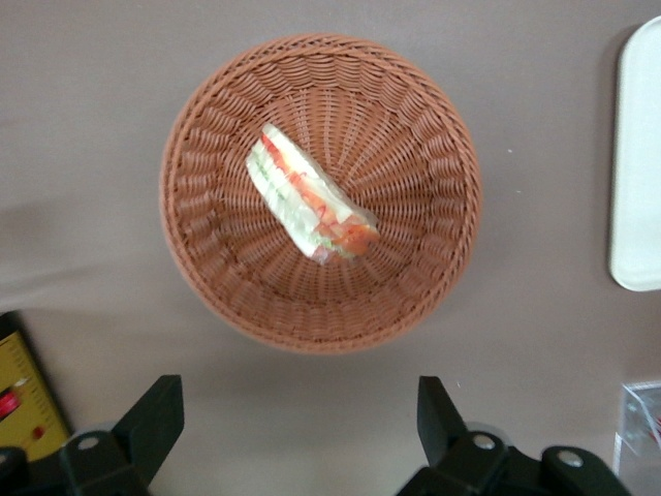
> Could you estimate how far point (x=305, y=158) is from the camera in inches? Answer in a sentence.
From the viewpoint of this photo, point (x=305, y=158) is 13.1 in away.
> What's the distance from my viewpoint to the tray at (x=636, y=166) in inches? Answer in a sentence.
The depth at the tray at (x=636, y=166) is 15.7 in.
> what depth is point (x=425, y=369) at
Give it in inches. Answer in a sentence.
Point (x=425, y=369) has a depth from the camera of 18.8 in.
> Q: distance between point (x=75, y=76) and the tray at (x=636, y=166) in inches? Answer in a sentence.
A string stretched from point (x=75, y=76) to the tray at (x=636, y=166) would measure 22.1 in.
